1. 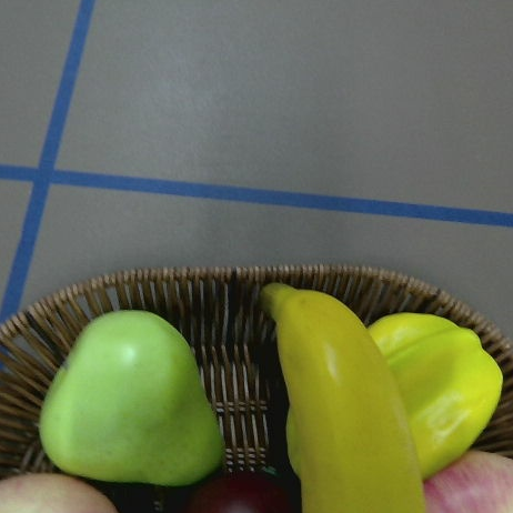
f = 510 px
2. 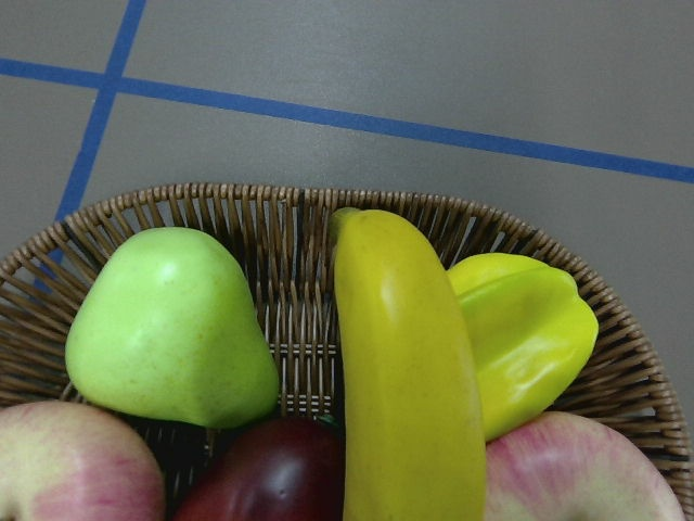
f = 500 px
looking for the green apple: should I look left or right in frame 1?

left

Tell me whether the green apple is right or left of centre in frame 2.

left

